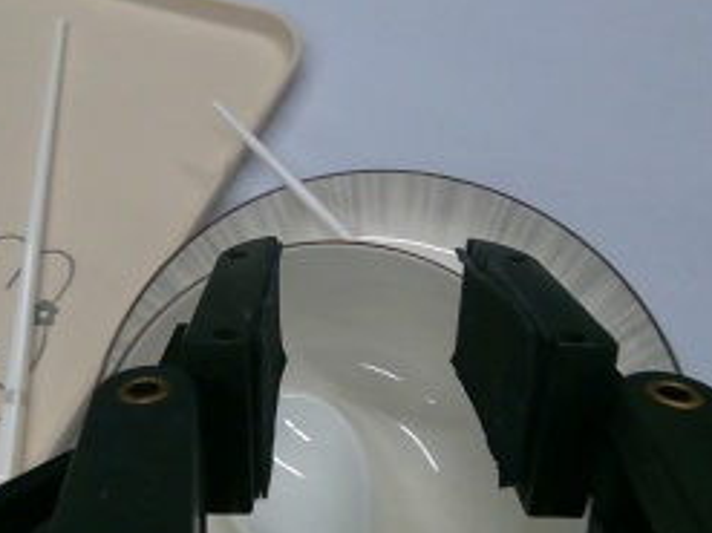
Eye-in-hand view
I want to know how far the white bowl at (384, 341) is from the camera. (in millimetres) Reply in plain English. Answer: The depth of the white bowl at (384, 341) is 191 millimetres.
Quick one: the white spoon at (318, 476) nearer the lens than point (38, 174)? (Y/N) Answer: Y
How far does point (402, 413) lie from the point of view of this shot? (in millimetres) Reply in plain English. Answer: Relative to the camera, point (402, 413) sits at a depth of 205 millimetres.
